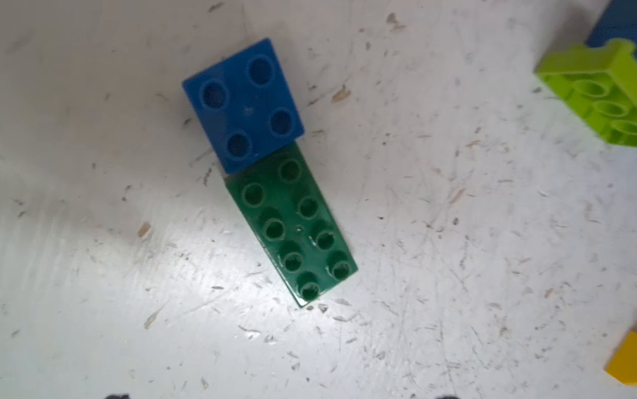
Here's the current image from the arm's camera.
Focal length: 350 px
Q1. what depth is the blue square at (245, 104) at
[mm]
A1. 115 millimetres

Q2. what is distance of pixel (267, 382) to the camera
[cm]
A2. 16.8 centimetres

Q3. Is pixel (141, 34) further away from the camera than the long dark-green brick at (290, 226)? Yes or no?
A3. no

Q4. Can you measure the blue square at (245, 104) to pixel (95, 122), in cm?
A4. 5.5 centimetres

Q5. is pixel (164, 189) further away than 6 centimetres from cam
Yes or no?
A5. yes

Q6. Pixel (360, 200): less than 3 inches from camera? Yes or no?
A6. no

